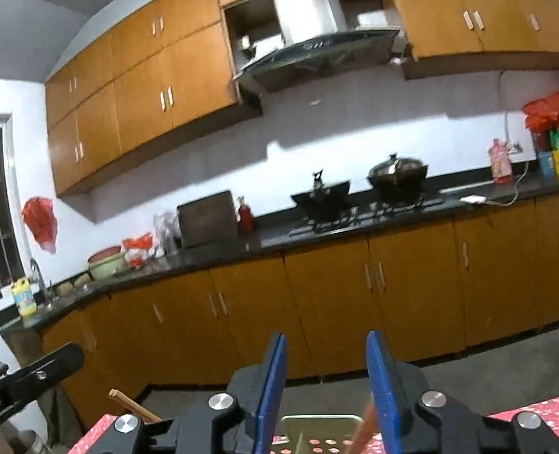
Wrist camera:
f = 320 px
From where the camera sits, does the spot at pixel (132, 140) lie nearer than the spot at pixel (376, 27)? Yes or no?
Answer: no
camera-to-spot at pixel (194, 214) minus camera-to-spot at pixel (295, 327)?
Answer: I'd say 0.62 m.
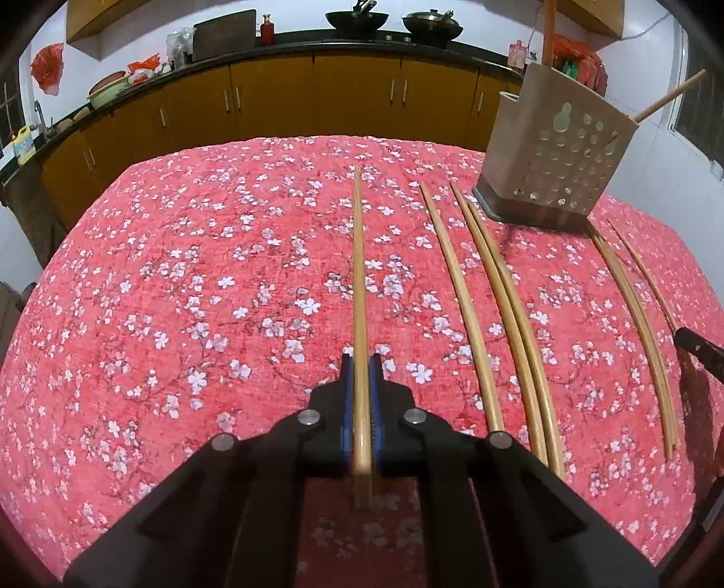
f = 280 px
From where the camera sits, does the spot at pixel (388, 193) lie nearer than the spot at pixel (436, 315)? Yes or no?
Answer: no
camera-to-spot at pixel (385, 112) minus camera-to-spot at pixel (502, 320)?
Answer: I'd say 0.94 m.
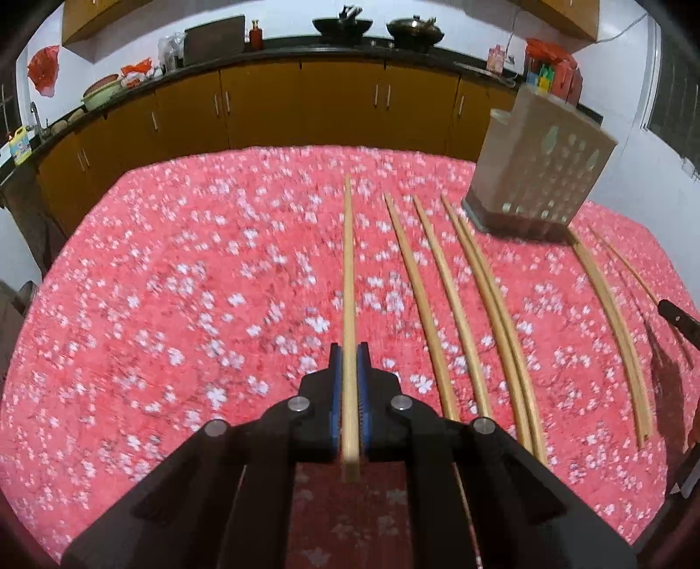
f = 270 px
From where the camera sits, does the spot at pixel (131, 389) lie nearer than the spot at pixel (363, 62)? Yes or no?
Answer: yes
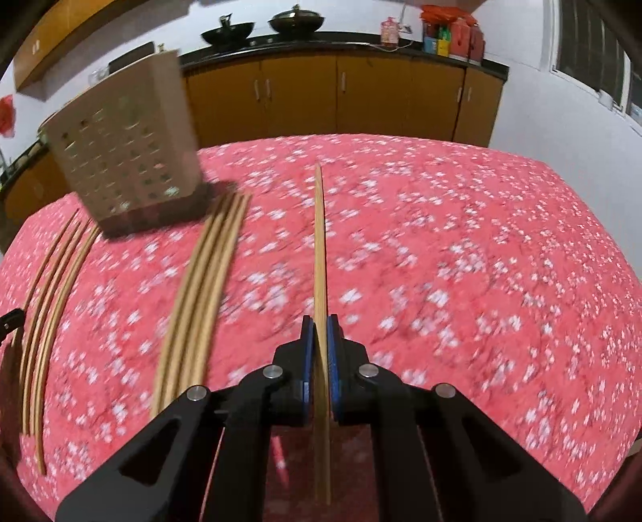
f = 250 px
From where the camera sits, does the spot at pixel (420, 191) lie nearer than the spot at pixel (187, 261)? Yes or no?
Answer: no
